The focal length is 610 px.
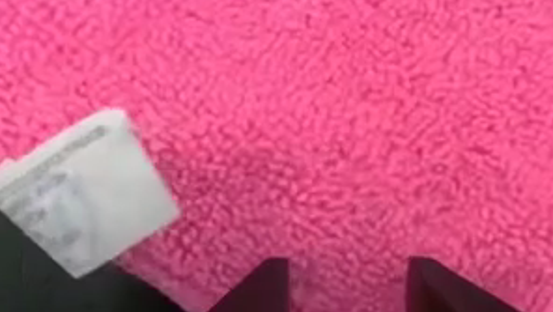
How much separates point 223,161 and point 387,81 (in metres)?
0.037

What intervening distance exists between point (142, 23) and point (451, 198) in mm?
70

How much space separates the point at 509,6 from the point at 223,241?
76 millimetres

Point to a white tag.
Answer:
(77, 193)

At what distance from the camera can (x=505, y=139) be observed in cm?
12.3

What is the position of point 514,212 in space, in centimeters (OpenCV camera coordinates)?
(4.9, 1.1, 12.1)

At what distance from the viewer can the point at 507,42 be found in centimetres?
12.5

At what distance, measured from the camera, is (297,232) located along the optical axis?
0.389ft

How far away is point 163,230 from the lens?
0.117 metres

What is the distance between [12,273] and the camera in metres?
0.118

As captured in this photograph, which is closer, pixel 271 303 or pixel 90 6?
pixel 271 303

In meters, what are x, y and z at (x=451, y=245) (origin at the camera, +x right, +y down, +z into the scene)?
(0.035, 0.018, 0.120)

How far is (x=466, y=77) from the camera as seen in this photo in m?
0.123

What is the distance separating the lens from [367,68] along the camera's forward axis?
122 mm

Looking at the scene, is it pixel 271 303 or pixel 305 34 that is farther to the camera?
pixel 305 34

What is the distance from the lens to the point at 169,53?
0.121m

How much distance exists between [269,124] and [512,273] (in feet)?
0.189

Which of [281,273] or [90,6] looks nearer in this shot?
[281,273]
